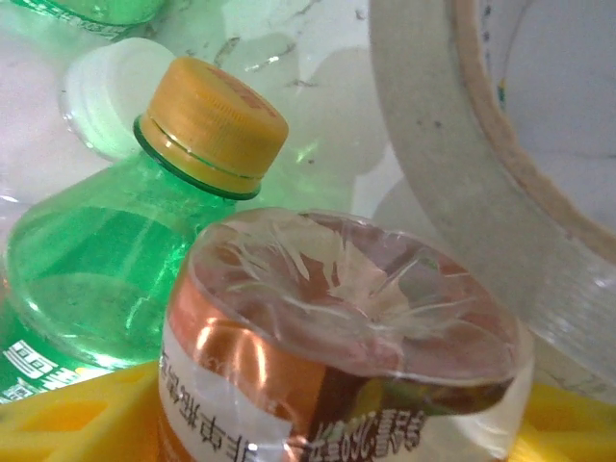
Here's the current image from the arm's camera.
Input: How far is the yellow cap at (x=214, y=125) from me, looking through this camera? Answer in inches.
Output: The camera sees the yellow cap at (x=214, y=125) at a depth of 2.9 in.
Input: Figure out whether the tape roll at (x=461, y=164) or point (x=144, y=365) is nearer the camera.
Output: Between point (x=144, y=365) and the tape roll at (x=461, y=164), the lens is nearest to the tape roll at (x=461, y=164).
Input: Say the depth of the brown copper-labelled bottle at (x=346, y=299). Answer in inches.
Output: The brown copper-labelled bottle at (x=346, y=299) has a depth from the camera of 2.5 in.
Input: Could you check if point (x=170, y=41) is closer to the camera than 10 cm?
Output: no
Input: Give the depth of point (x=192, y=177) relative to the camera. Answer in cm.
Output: In camera coordinates, point (x=192, y=177) has a depth of 7.8 cm.
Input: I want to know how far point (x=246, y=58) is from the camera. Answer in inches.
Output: Seen from the camera, point (x=246, y=58) lies at a depth of 4.8 in.
